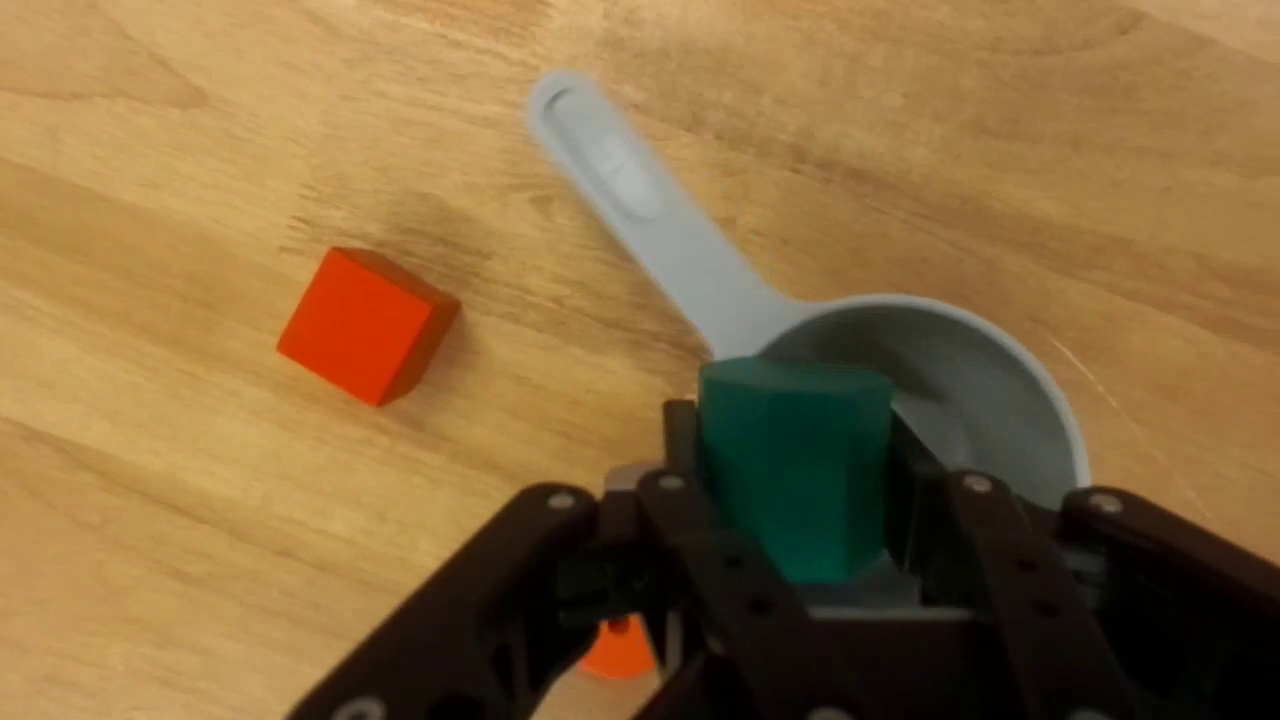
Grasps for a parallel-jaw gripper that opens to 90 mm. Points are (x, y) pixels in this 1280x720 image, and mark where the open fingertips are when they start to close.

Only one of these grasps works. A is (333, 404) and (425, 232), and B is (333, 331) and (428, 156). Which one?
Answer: A

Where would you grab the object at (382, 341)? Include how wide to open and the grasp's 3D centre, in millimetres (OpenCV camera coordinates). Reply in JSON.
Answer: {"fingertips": [[300, 273], [465, 370]], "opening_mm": 55, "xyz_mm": [-77, -12, 217]}

